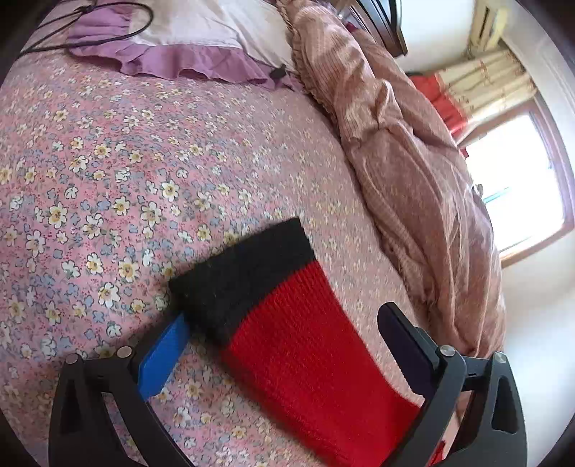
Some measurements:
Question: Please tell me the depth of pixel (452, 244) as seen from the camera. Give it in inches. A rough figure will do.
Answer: 10

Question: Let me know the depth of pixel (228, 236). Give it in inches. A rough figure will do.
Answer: 4

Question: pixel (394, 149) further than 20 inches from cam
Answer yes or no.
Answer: No.

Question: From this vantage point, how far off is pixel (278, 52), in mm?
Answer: 255

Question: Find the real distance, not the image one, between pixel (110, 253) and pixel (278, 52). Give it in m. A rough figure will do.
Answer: 0.36

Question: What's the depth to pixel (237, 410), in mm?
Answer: 75

